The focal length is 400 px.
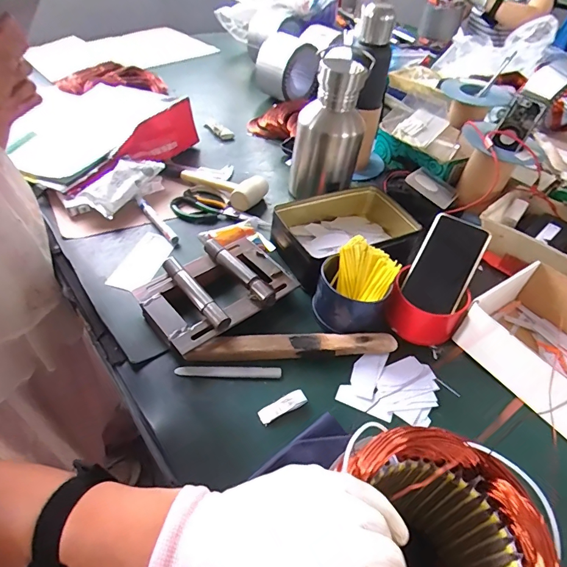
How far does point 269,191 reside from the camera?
81.2 cm

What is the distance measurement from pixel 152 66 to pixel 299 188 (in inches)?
35.06

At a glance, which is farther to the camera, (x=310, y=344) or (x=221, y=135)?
(x=221, y=135)

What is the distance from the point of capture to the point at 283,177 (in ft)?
2.935

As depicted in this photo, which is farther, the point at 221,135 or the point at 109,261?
the point at 221,135

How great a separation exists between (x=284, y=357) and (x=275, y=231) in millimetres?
246

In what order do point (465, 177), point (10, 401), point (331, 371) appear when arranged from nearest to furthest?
point (331, 371) < point (10, 401) < point (465, 177)

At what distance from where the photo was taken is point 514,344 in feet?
1.634

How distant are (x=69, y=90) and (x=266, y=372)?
3.464 feet

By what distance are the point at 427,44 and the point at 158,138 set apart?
1.414m

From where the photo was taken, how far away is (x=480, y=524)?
289 millimetres

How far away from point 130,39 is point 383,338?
1.334 meters

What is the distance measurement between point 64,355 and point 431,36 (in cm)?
186.0

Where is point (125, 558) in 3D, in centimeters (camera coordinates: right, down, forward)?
(-9.2, 16.1, 23.1)

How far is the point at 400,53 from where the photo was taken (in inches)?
50.78

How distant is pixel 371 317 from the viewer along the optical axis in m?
0.545

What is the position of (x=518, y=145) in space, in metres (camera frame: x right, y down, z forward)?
(0.436, -0.256, 0.735)

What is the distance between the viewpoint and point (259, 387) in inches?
19.38

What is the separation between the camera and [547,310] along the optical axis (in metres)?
0.615

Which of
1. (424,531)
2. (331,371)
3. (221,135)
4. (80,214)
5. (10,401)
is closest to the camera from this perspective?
(424,531)

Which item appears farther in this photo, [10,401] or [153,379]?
[10,401]

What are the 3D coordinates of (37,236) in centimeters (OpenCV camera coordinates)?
(-37.0, -7.1, 59.5)

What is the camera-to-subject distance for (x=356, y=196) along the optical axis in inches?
29.11
